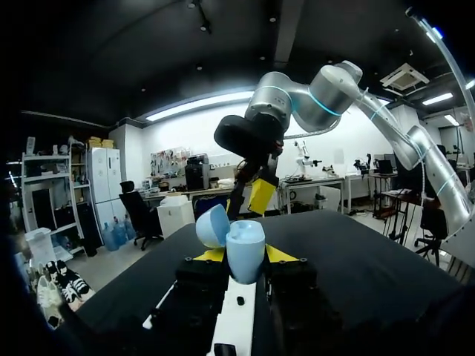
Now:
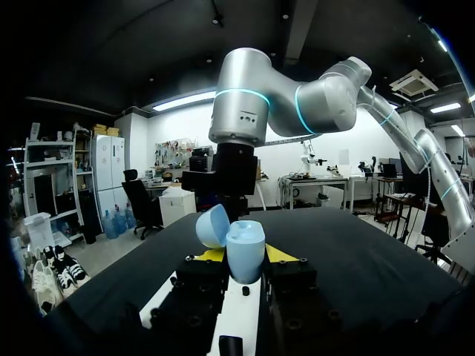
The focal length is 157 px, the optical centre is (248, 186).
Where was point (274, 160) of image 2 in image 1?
hidden
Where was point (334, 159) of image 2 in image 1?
[329, 159]
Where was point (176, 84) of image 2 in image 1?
[168, 93]
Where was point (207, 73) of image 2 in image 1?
[198, 80]
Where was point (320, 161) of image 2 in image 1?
[315, 162]
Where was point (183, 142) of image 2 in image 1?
[178, 150]
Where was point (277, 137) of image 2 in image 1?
hidden
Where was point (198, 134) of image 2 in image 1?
[192, 142]
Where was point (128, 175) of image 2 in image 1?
[125, 187]
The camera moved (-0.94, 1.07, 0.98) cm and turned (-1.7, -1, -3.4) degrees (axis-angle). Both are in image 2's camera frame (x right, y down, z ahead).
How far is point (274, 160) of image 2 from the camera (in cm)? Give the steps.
In image 1: hidden, so can't triangulate
Depth: about 301.7 cm
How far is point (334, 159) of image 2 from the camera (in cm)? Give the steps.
In image 1: (329, 159)
Lens distortion: too large to triangulate
Depth: about 287.9 cm
